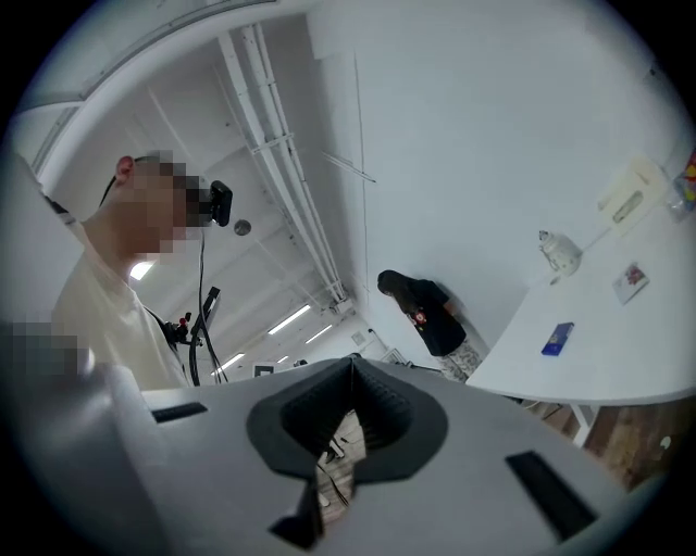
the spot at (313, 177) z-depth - 2.16 meters
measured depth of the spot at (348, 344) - 6.12 meters
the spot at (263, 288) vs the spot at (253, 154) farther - the spot at (263, 288)
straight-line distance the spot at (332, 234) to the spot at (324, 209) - 0.55 meters
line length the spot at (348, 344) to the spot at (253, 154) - 6.23 meters
